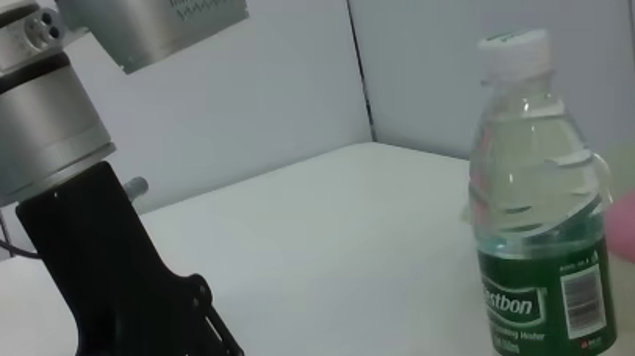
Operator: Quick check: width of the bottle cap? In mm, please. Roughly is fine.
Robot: It's about 28 millimeters across.
